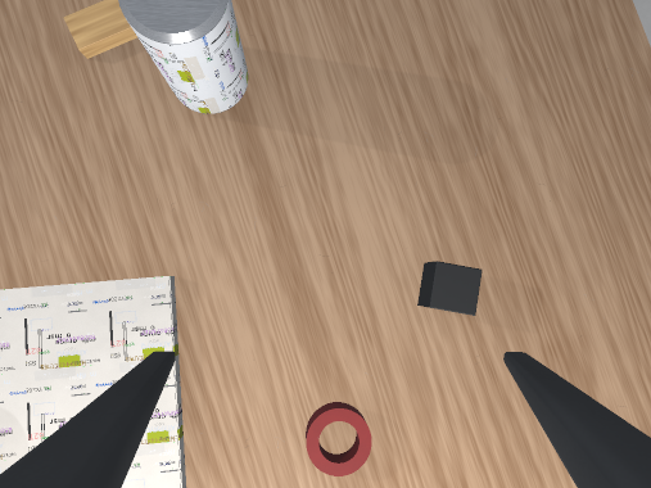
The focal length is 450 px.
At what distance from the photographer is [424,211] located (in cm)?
39.2

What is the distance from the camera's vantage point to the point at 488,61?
16.04 inches

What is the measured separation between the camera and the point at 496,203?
0.397 meters

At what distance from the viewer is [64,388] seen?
1.144ft

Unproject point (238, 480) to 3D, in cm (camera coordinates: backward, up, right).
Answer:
(-36.4, -19.1, -7.0)

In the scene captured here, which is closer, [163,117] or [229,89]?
[229,89]

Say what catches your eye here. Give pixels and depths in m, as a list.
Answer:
- book (80,361): 0.351 m
- can (193,48): 0.279 m
- cube (450,288): 0.350 m
- block (99,27): 0.372 m

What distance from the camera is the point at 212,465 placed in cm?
36.3

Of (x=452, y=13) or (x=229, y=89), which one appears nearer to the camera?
(x=229, y=89)

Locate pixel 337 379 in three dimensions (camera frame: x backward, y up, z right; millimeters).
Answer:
(-375, -113, 10)

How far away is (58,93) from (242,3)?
0.175 m

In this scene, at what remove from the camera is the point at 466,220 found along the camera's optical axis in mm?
394

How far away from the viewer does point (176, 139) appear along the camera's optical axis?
384mm

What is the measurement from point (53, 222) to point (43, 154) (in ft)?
0.191

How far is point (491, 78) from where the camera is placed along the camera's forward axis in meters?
0.406

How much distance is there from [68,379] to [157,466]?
0.096 metres

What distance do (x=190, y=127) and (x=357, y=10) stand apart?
0.597 feet

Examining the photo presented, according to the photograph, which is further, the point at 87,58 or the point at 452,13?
the point at 452,13
